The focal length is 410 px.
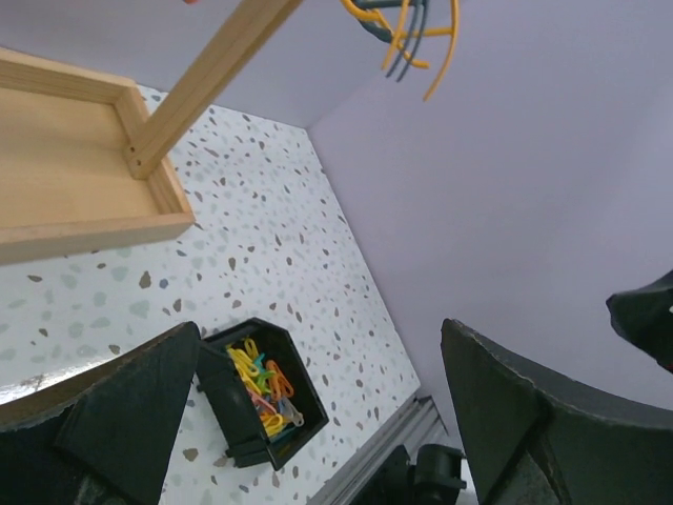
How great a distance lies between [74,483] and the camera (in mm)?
76

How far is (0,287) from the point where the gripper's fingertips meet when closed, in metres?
0.42

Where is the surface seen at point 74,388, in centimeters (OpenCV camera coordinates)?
(-5.7, 2.8, 8.6)

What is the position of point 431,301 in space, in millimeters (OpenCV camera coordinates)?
(204, 105, 948)

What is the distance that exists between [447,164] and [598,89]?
306 mm

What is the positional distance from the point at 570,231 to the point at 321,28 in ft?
2.00

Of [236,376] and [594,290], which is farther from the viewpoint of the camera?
[594,290]

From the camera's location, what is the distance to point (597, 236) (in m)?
0.77

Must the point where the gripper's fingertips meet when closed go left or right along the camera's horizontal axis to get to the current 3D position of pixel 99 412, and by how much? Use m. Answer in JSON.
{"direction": "left", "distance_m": 0.043}

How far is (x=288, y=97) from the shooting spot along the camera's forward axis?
90.2 centimetres

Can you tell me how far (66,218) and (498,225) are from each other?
75.7 centimetres

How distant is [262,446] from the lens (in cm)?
47.8

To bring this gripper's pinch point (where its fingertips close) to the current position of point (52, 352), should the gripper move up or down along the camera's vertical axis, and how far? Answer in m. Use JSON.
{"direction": "down", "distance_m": 0.075}

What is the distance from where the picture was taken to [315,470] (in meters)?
0.62

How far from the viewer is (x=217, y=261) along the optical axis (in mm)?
645

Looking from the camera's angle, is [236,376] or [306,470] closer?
[236,376]

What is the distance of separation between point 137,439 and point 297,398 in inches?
20.10

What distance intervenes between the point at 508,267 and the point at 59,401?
0.88 meters

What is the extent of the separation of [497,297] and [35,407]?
887 mm

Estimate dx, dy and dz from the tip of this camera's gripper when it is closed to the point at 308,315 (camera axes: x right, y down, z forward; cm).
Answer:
(-5.6, 8.6, 61.5)

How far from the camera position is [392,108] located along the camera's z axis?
3.129 feet

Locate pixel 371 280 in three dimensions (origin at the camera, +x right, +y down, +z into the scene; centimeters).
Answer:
(6.9, 6.0, 100.2)

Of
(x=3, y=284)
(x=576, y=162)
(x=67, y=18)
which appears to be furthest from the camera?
(x=576, y=162)

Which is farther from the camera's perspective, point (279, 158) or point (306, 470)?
point (279, 158)

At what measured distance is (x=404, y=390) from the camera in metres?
0.90

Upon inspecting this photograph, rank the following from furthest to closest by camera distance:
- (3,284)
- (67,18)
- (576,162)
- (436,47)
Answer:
(436,47)
(576,162)
(67,18)
(3,284)

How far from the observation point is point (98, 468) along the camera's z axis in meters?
0.08
